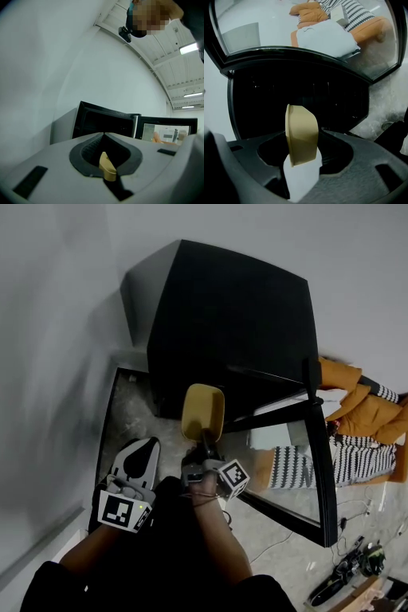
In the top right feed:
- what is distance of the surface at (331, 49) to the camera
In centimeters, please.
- 20.3 centimeters
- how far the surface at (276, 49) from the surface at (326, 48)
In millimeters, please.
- 219 millimeters
